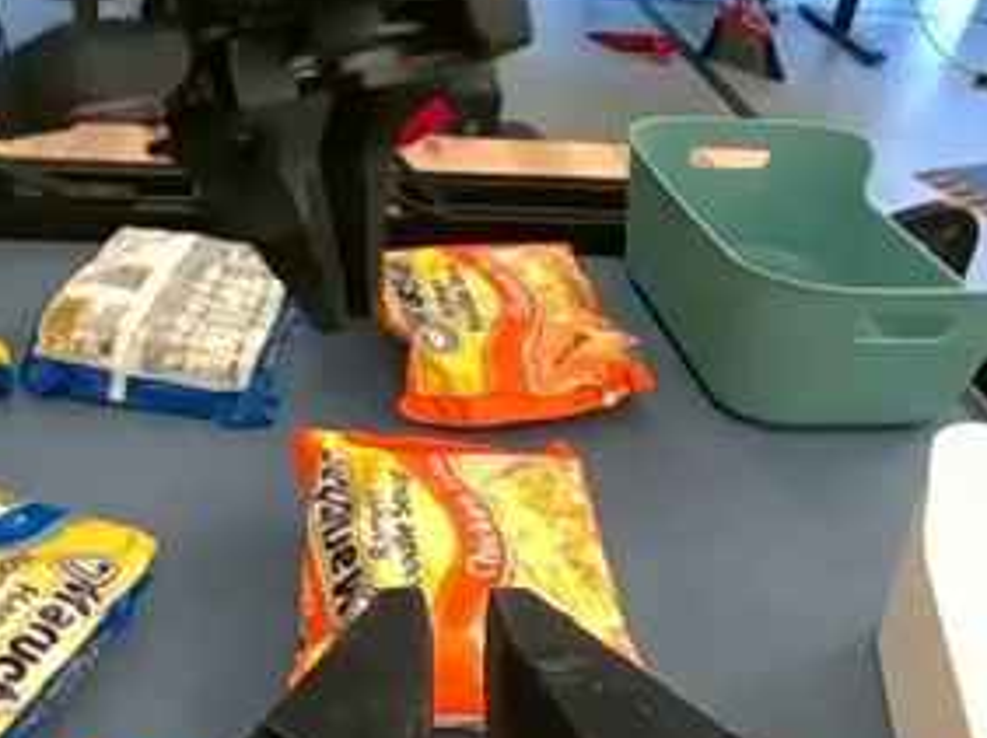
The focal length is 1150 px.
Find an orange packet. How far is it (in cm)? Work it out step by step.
Location: (523, 358)
Edge pixels: (400, 335), (631, 335)
Span in pixels = 631 - 400 = 231 px
Physical span ≈ 10.5 cm
Distance from the camera = focal length * physical span / span in pixels = 1150 * 10.5 / 231 = 52.3 cm
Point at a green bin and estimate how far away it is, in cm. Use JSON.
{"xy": [834, 334], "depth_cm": 48.0}
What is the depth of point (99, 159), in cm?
73.0
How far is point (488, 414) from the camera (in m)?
0.490
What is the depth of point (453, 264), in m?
0.556
